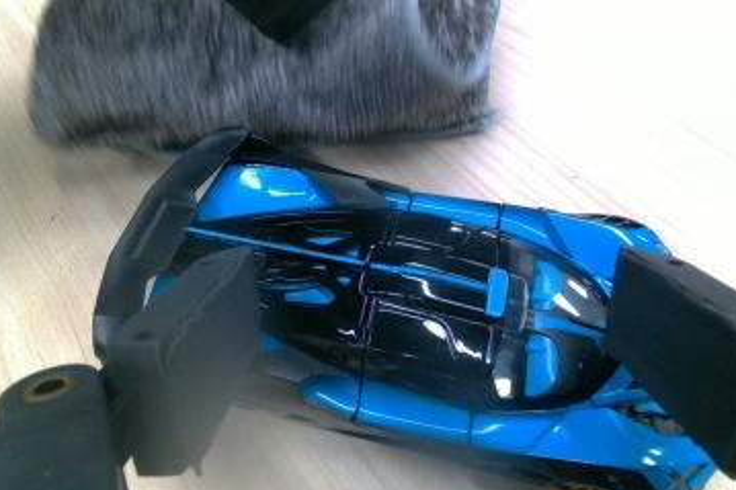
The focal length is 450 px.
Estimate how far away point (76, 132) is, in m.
0.150
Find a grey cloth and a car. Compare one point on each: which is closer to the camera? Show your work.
Grey cloth: at (156, 70), depth ~ 13.7 cm
Car: at (433, 296), depth ~ 9.7 cm
Depths: 9.7 < 13.7
Closer: car
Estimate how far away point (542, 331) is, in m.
0.099
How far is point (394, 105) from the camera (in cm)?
14.5
